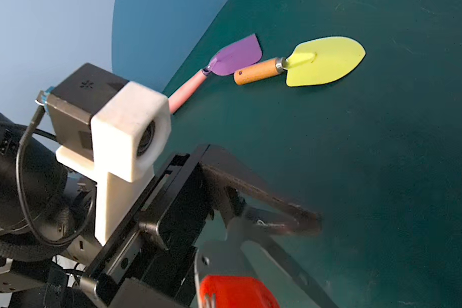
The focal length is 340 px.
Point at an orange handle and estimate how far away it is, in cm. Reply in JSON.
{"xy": [269, 68], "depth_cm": 48.3}
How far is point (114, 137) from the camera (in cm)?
14.6
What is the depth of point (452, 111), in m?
0.319
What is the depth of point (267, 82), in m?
0.508
